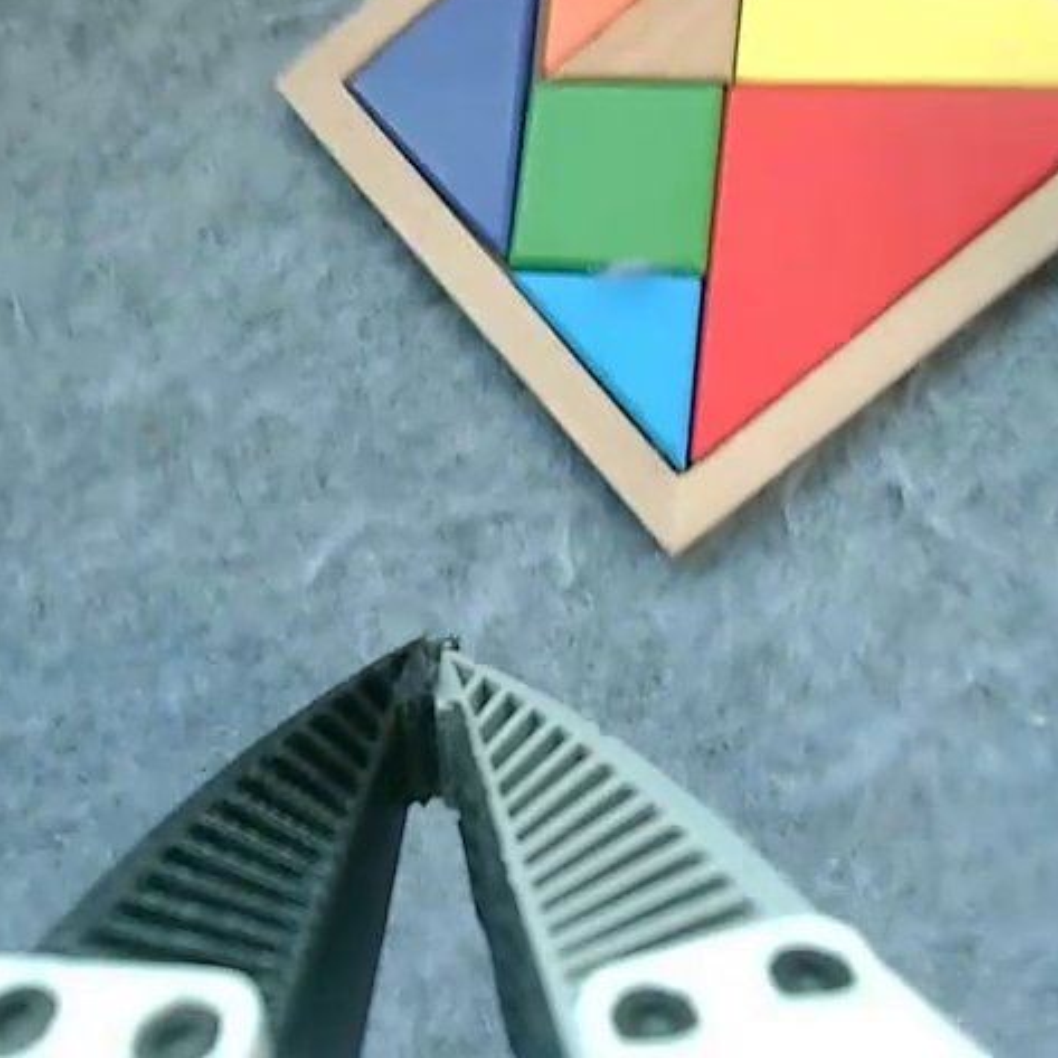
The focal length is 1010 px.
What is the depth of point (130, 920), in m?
0.083
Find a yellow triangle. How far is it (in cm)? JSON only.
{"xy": [808, 34], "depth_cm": 17.8}
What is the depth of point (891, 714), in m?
0.168
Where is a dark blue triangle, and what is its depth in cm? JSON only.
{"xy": [444, 86], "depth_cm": 19.2}
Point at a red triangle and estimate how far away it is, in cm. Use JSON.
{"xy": [853, 186], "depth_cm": 17.3}
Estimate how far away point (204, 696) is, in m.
0.194
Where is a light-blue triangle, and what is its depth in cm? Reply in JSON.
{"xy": [634, 325], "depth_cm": 17.7}
